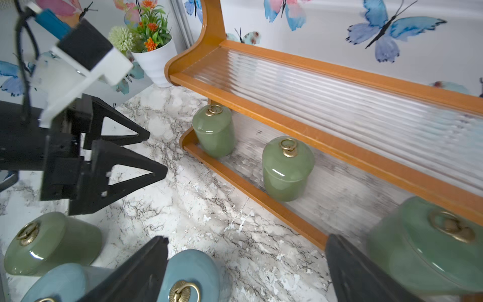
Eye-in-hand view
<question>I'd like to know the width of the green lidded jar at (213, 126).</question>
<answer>6.9 centimetres</answer>
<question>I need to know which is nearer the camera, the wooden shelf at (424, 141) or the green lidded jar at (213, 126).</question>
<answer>the wooden shelf</answer>
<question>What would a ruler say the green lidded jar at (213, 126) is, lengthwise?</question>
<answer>9.8 centimetres</answer>
